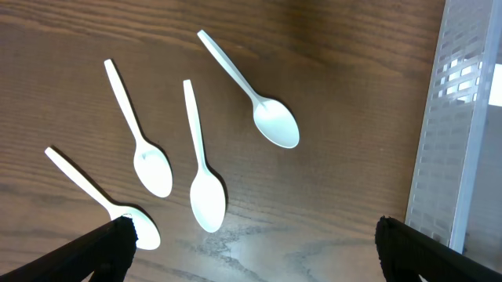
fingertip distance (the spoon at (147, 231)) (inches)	9.1
